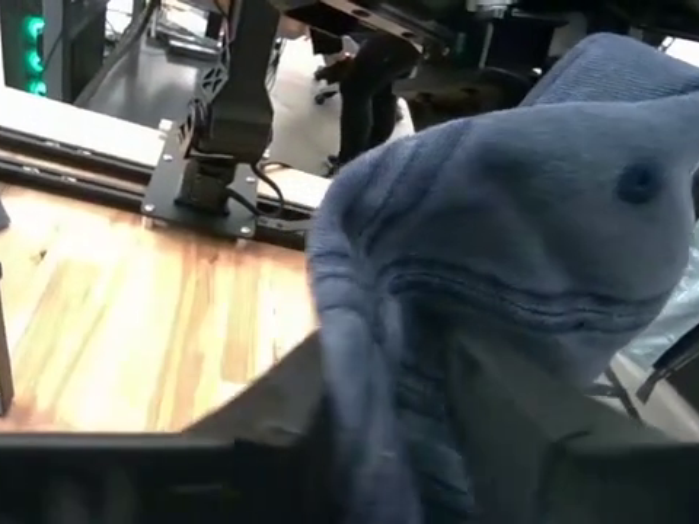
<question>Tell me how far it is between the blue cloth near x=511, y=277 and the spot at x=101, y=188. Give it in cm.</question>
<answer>~54.6 cm</answer>
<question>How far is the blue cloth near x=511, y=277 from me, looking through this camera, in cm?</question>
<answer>~10.0 cm</answer>
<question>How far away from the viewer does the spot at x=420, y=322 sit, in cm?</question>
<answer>~10.4 cm</answer>
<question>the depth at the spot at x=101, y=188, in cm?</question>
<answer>~53.6 cm</answer>
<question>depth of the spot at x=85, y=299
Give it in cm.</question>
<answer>~44.1 cm</answer>
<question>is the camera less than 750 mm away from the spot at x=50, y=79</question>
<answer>no</answer>
